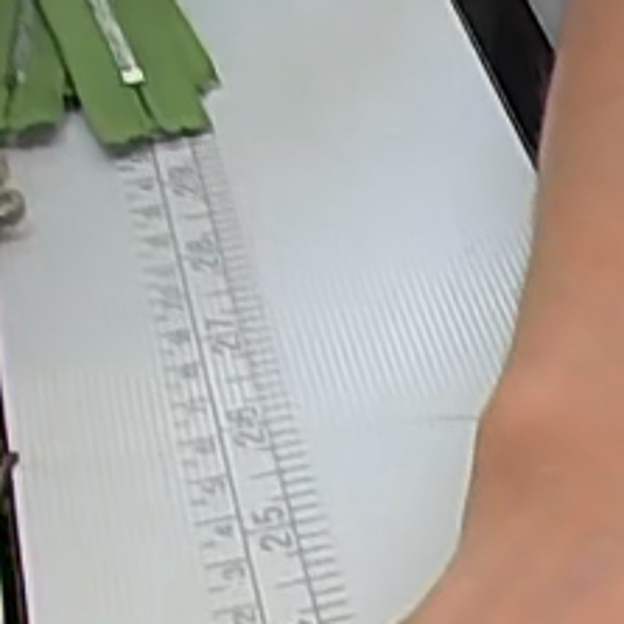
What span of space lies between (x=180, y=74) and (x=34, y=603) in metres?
0.148

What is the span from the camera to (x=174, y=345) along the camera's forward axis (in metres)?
0.311

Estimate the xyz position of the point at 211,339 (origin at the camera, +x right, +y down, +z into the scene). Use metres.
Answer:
(-0.020, 0.006, 0.311)

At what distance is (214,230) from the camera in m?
0.336

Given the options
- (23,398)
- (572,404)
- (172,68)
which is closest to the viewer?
(572,404)

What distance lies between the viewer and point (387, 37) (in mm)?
447

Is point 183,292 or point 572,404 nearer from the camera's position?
point 572,404

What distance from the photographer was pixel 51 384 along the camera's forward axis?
0.306m

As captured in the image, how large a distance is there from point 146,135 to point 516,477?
156 millimetres

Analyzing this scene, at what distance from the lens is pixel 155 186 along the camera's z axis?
34.7 cm

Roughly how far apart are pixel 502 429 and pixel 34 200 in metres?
0.147

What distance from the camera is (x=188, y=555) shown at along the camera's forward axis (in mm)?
273

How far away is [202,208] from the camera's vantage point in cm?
34.1

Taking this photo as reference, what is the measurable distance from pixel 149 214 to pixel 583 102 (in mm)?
102

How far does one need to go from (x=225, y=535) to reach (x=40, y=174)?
0.376ft

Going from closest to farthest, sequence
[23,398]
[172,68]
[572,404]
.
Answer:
1. [572,404]
2. [23,398]
3. [172,68]

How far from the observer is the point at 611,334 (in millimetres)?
244

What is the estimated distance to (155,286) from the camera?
32.4 cm

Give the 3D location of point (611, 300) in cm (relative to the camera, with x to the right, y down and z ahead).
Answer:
(4.8, -0.2, 24.9)

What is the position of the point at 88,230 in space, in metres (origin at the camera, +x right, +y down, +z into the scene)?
(-0.048, -0.017, 0.340)

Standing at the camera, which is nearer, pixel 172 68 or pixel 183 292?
pixel 183 292

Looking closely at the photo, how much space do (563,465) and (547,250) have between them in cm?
4.6

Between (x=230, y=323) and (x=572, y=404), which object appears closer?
(x=572, y=404)
